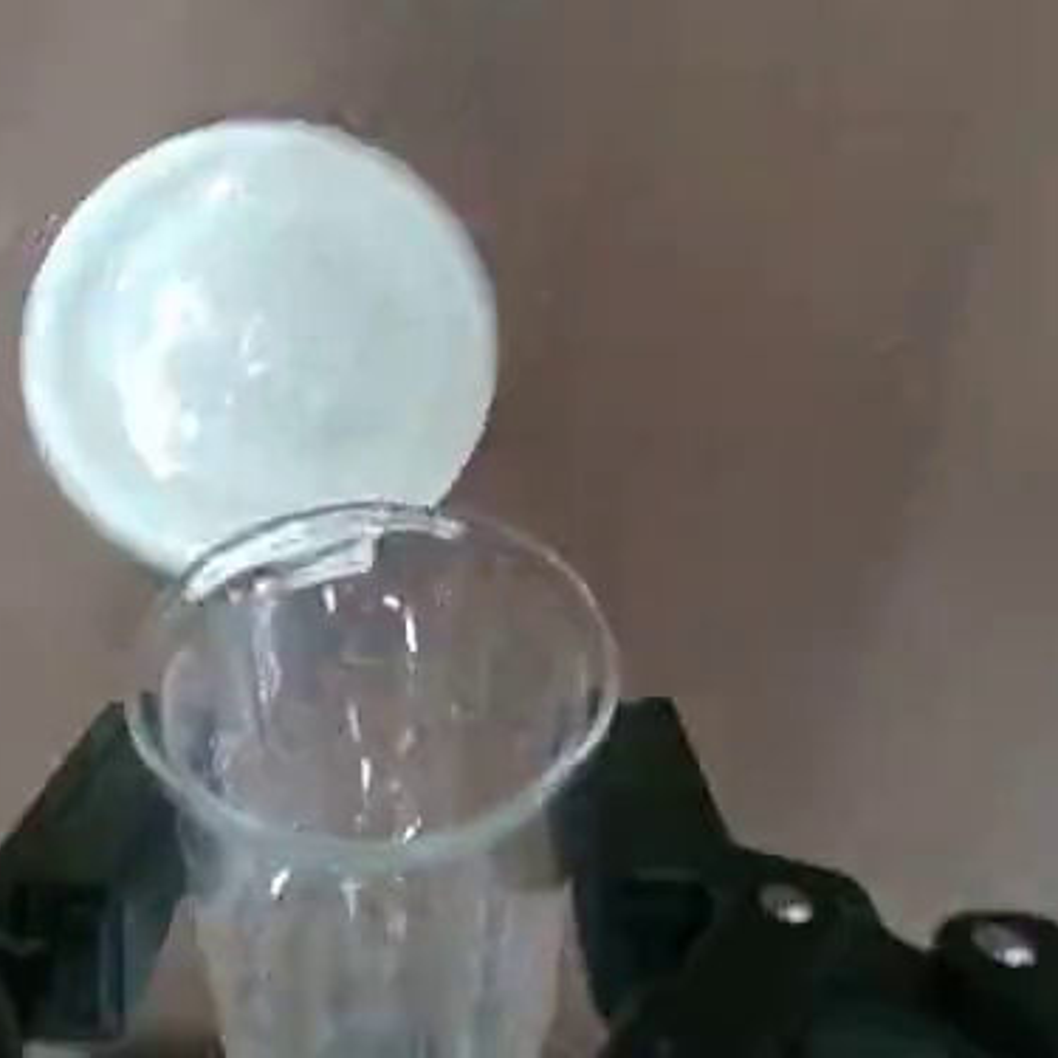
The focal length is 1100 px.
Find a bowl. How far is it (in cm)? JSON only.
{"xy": [263, 337], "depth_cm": 30.7}
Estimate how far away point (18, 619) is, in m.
0.33
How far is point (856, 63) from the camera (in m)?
0.34
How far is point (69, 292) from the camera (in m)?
0.27
